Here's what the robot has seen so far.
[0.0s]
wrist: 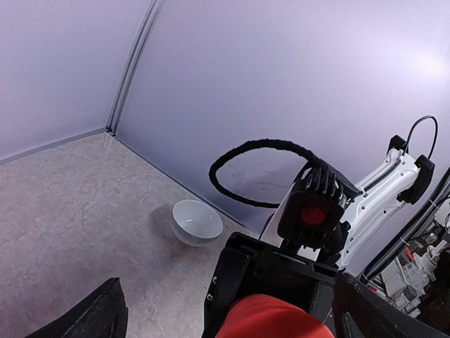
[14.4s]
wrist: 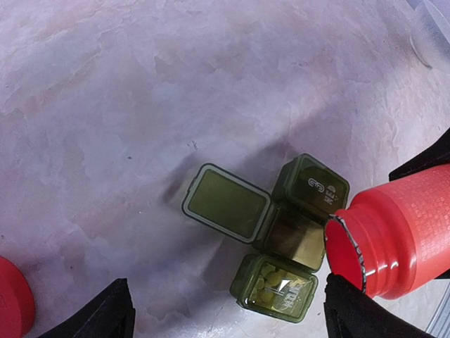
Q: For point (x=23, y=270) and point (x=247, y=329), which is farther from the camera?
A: Point (x=247, y=329).
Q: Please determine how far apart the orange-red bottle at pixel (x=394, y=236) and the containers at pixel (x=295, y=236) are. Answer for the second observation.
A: 5.7 cm.
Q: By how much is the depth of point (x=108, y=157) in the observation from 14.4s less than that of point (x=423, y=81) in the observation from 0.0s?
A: 35.5 cm.
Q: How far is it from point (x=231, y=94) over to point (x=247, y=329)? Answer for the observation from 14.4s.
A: 14.5 cm.
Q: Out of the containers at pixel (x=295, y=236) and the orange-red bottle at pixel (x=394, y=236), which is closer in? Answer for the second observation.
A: The orange-red bottle.
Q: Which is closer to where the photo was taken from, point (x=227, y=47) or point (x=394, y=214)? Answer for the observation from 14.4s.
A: Point (x=394, y=214).
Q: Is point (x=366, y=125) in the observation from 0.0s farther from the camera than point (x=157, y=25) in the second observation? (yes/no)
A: Yes.
